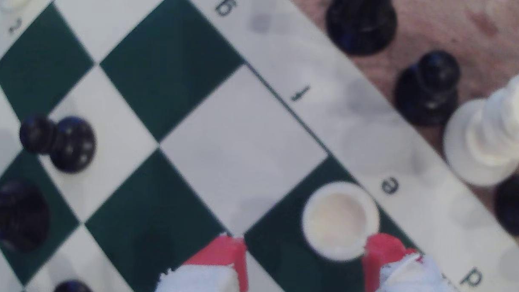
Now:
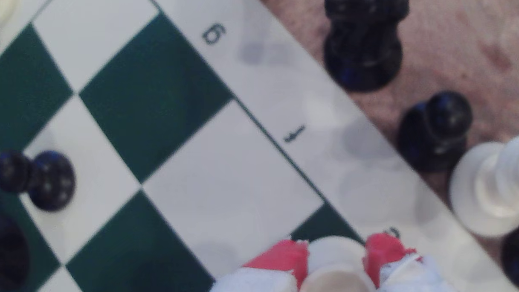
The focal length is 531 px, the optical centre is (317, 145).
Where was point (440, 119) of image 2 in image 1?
[431, 75]
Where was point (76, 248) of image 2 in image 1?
[95, 207]
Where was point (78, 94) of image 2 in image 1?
[98, 64]
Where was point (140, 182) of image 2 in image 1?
[158, 141]
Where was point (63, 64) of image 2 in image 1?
[84, 38]
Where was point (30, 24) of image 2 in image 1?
[52, 4]
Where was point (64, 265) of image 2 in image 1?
[83, 224]
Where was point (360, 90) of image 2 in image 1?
[360, 54]
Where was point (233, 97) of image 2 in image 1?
[243, 62]
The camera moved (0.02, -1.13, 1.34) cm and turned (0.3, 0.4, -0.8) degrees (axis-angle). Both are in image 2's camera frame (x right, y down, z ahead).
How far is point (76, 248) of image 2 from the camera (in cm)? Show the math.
In image 1: (95, 207)
Lens distortion: too large to triangulate
Depth by eye: about 14.1 cm
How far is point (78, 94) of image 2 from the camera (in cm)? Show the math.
In image 1: (98, 64)
Lens distortion: too large to triangulate
Depth by eye: about 14.8 cm
